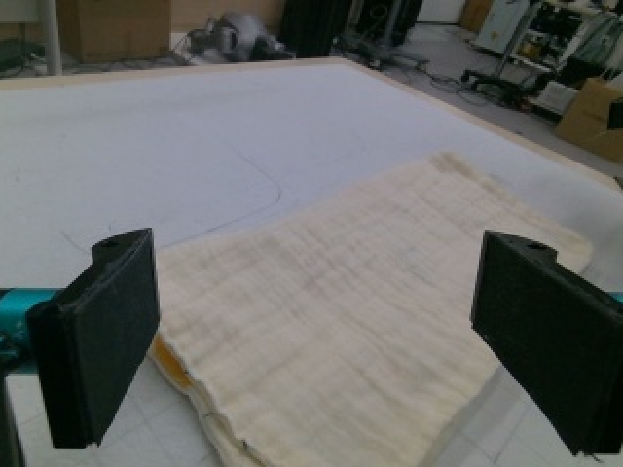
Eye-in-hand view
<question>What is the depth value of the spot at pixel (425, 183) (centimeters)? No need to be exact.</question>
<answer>33</answer>
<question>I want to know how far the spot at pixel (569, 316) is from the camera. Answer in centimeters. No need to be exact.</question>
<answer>8</answer>
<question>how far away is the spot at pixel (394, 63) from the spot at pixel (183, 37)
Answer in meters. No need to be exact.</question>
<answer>1.65</answer>
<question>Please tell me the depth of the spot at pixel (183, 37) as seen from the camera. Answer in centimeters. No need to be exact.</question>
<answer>244</answer>
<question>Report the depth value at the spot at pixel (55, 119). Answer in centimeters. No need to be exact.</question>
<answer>30</answer>
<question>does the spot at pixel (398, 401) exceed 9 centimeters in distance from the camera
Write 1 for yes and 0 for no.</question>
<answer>1</answer>
